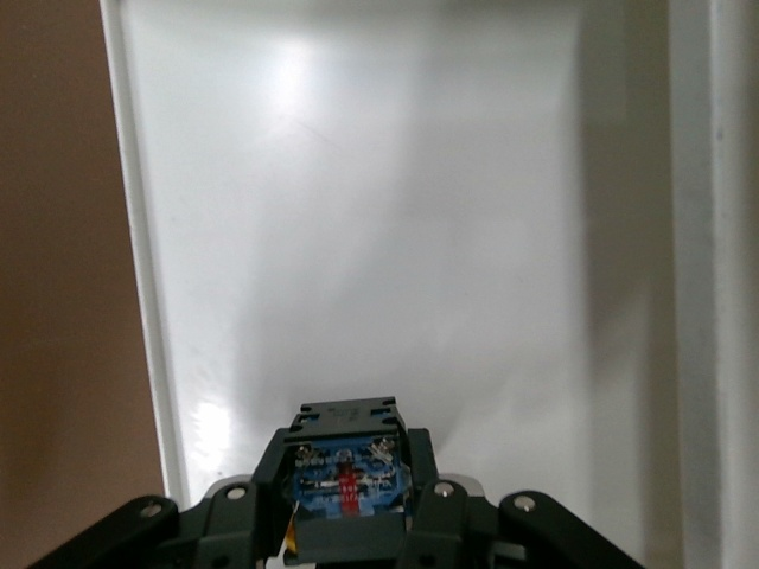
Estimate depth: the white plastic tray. Roughly 0.16 metres.
